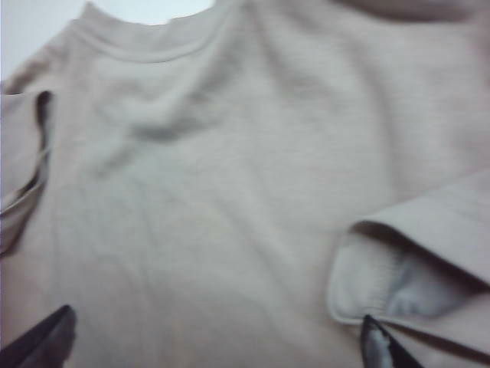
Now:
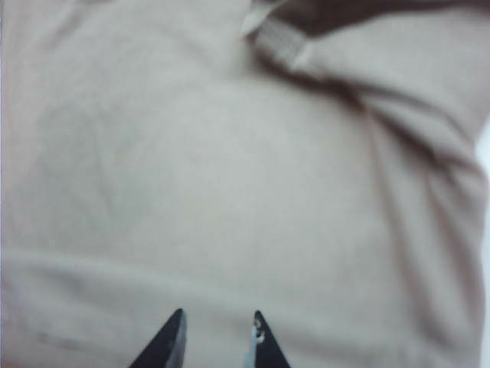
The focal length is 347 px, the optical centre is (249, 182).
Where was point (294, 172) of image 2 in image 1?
out of view
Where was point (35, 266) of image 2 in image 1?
out of view
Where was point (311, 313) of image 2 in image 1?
out of view
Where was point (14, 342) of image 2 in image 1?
out of view
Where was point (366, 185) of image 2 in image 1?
out of view
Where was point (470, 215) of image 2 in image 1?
out of view
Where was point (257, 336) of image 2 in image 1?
on the gripper
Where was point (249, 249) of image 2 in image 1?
out of view
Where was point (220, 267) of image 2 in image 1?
out of view
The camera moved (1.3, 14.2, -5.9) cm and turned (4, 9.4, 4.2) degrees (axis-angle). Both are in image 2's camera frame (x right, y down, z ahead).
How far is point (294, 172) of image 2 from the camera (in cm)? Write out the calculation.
Match in image 1: out of view, so can't triangulate
Estimated depth ≈ 19.7 cm
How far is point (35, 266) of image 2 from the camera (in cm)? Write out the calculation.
Match in image 1: out of view, so can't triangulate
Estimated depth ≈ 28.7 cm
